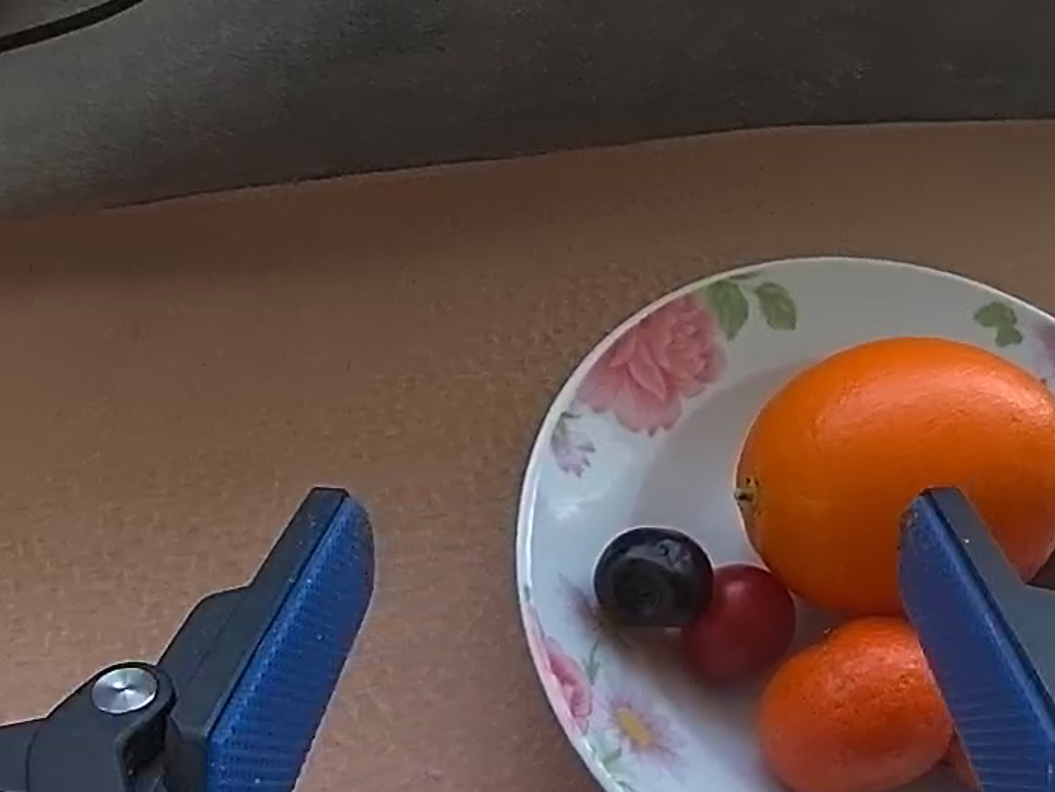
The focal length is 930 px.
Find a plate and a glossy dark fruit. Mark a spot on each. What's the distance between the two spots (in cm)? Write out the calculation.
Plate: at (641, 431), depth ~ 22.0 cm
Glossy dark fruit: at (650, 575), depth ~ 17.5 cm
Difference in the image plane ~ 2.1 cm
Depth difference = 22.0 - 17.5 = 4.5 cm
Total distance = sqrt(difference in the image plane**2 + depth difference**2) = sqrt(2.1**2 + 4.5**2) = 5.0 cm
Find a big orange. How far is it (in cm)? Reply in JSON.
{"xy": [877, 425], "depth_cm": 17.6}
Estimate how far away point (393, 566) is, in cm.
20.5
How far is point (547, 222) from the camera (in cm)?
28.7
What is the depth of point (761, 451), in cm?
18.8
